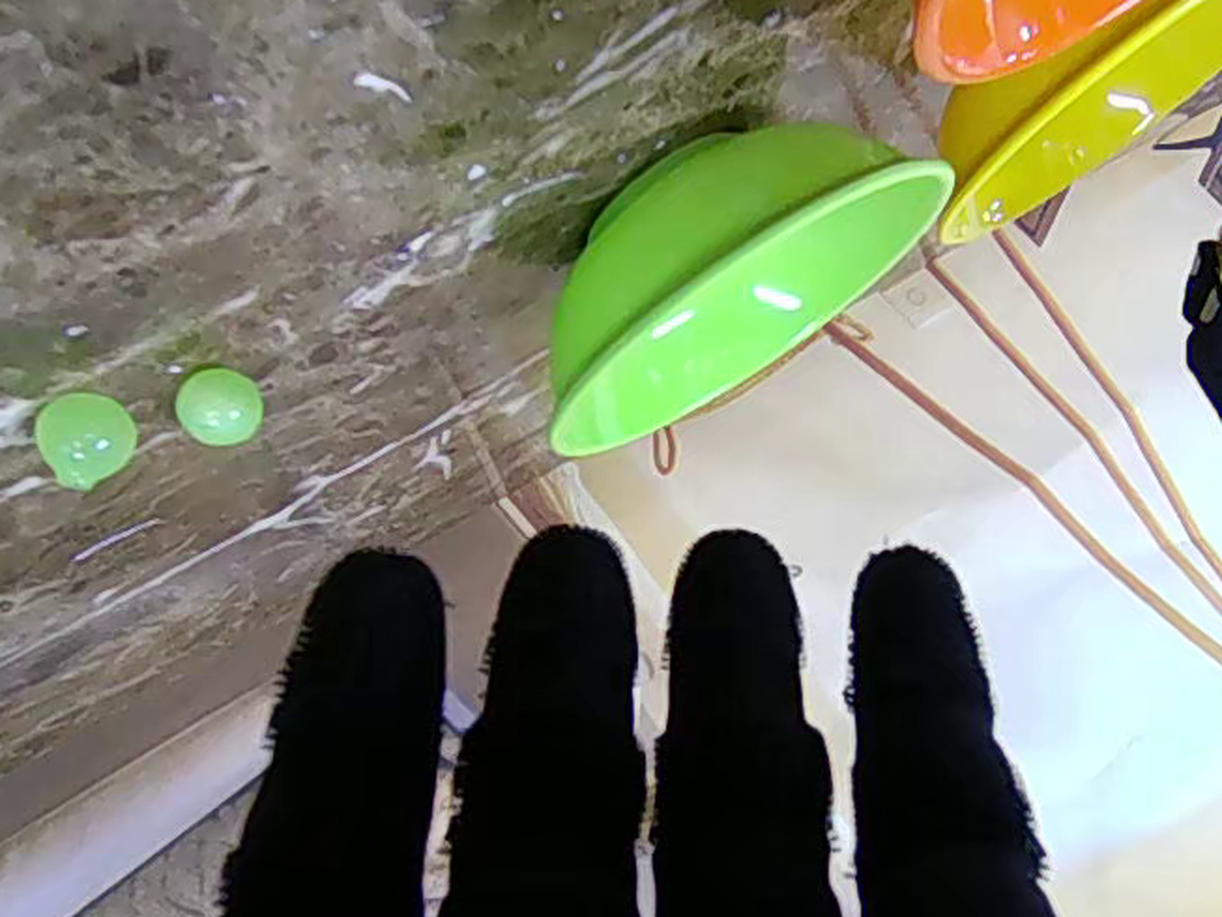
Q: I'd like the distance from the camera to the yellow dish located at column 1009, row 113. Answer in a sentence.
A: The range from the camera to the yellow dish located at column 1009, row 113 is 318mm.
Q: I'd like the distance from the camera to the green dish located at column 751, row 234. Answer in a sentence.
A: The range from the camera to the green dish located at column 751, row 234 is 258mm.
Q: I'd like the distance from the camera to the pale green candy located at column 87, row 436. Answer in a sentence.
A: The range from the camera to the pale green candy located at column 87, row 436 is 225mm.
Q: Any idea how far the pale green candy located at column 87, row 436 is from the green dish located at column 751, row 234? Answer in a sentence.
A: distance from the pale green candy located at column 87, row 436 to the green dish located at column 751, row 234 is roughly 162mm
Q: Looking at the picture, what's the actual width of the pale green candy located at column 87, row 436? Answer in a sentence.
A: The pale green candy located at column 87, row 436 is roughly 20mm across.
